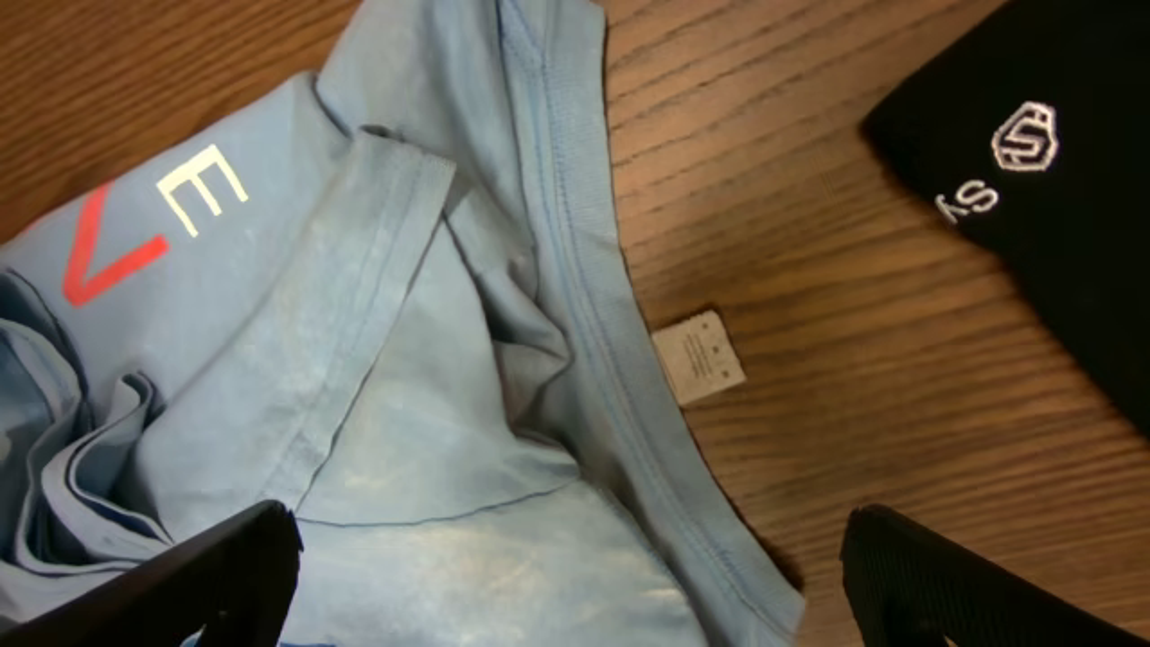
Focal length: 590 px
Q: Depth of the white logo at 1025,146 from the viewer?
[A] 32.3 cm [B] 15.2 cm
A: [B] 15.2 cm
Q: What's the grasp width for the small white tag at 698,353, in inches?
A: 0.9 in.
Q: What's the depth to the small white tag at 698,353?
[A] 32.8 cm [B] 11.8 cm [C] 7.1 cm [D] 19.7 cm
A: [D] 19.7 cm
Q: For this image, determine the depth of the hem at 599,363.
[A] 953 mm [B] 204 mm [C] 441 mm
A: [B] 204 mm
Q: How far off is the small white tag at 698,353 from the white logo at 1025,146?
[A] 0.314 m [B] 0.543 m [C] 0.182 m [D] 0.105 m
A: [D] 0.105 m
